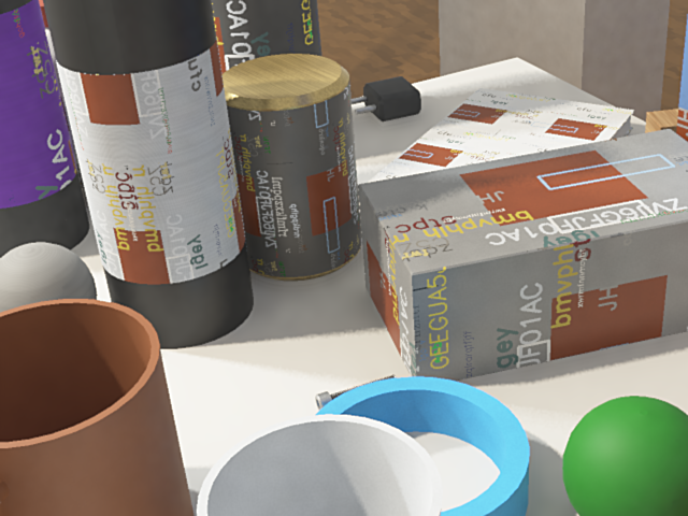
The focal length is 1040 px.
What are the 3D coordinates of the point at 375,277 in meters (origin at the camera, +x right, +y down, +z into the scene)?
(0.017, 0.010, 0.541)

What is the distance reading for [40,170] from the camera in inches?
23.75

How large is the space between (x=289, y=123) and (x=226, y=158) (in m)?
0.042

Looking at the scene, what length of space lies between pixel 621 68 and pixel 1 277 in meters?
1.551

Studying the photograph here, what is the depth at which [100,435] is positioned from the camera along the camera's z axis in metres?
0.350

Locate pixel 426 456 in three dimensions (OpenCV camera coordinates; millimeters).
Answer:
(26, 62, 326)

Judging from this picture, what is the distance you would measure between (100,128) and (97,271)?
0.154 m

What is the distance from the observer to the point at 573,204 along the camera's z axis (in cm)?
50.4

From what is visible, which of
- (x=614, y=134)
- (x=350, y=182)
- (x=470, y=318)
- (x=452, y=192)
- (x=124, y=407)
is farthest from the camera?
(x=614, y=134)

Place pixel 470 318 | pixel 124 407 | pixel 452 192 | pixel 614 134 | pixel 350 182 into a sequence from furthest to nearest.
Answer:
pixel 614 134
pixel 350 182
pixel 452 192
pixel 470 318
pixel 124 407

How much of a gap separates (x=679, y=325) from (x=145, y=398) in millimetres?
279

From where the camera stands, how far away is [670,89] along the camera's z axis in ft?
9.129

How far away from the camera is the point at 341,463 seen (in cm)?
35.1

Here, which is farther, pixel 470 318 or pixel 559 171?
pixel 559 171

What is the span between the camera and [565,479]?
15.51 inches

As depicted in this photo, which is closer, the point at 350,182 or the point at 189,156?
the point at 189,156

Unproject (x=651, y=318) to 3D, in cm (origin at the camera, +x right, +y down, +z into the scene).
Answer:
(15.0, 3.0, 50.7)

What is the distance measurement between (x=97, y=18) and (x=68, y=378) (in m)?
0.155

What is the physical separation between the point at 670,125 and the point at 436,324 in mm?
278

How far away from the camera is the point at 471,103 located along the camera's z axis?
2.464 feet

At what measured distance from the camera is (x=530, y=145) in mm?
683

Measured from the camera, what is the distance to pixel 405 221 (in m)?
0.502

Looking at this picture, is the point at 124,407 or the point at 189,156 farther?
the point at 189,156
